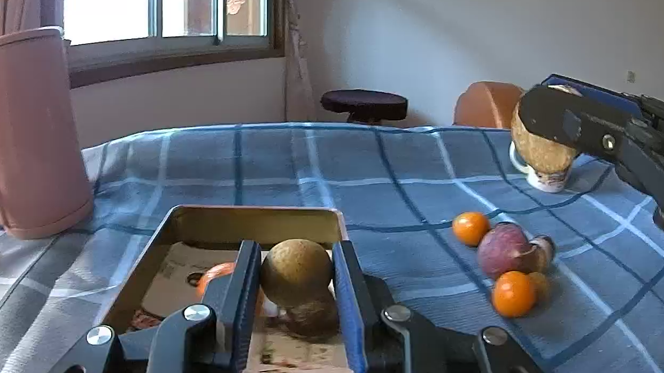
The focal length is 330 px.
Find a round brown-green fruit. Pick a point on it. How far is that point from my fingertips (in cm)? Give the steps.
Where the fingertips would meet: pixel (292, 250), depth ≈ 13.1 cm
Round brown-green fruit: pixel (296, 270), depth ≈ 10.7 cm
Forward = object depth − fingertip depth = 10.7 − 13.1 = -2.4 cm
Right of the fingertips ≈ 0.2 cm
Down from the fingertips ≈ 0.1 cm
Total distance = √(forward² + right² + down²) = √((-2.4)² + 0.2² + 0.1²) = 2.4 cm
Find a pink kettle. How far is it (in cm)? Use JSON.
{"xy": [36, 184], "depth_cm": 28.2}
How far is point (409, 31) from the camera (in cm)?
231.6
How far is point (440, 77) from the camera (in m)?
2.34
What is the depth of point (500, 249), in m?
0.23
